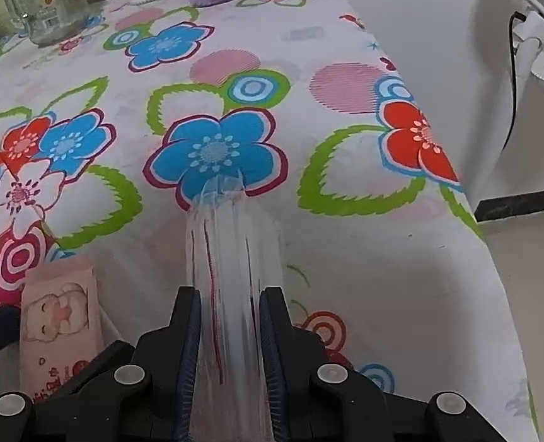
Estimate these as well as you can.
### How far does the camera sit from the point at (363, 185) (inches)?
Approx. 7.3 inches.

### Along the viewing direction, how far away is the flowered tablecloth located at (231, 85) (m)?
Approx. 0.256 metres.

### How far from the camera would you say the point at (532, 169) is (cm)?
Approx. 86.3 centimetres.

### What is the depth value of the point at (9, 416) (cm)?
Approx. 5.7 centimetres.

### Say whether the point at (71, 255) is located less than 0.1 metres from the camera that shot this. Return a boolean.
False

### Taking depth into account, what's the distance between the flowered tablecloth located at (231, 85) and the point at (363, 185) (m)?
Approx. 0.126 metres.

